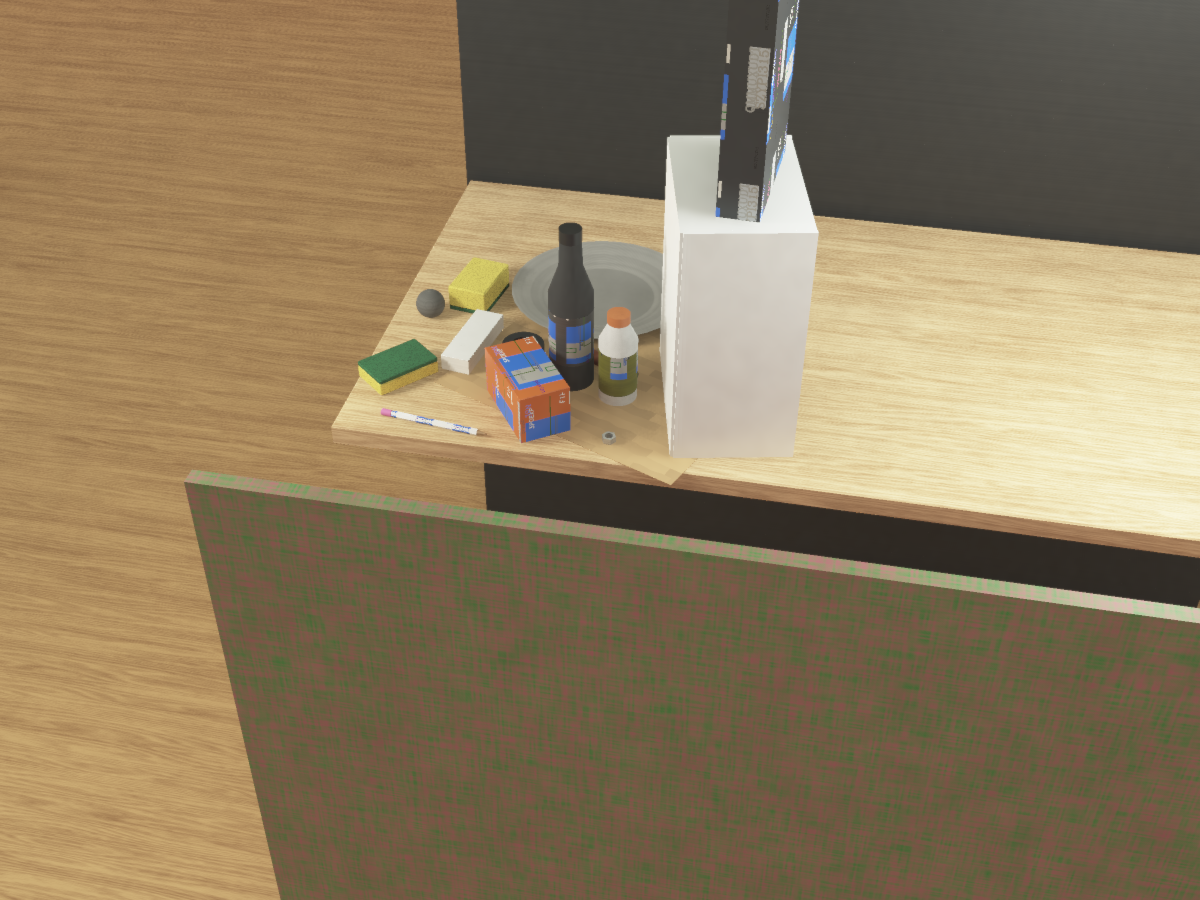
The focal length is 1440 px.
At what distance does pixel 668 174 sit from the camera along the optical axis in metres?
1.781

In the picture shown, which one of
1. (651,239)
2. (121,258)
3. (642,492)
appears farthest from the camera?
(121,258)

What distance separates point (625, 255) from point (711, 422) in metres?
0.478

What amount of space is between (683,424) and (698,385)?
0.202 feet

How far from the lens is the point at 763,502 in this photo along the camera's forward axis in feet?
8.840

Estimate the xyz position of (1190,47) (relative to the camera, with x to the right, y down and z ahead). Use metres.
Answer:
(0.832, -0.567, 2.024)

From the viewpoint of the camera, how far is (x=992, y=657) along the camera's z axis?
139.7 cm

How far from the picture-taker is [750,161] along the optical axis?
158.2 centimetres

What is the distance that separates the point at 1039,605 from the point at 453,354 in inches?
35.30

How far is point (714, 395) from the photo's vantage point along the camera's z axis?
174.7 centimetres

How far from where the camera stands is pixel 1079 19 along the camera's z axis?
2.030 metres

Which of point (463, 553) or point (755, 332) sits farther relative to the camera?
point (755, 332)

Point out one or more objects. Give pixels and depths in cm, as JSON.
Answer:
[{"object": "block", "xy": [472, 341], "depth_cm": 196.6}, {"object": "ball", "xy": [430, 303], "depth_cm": 202.5}]

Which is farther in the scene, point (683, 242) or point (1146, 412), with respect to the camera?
point (1146, 412)

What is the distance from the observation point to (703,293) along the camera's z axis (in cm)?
165.5

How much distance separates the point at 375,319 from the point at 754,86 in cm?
197.5

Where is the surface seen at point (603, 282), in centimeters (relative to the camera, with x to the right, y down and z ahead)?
(0.5, -24.7, 212.0)

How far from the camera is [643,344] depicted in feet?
6.571
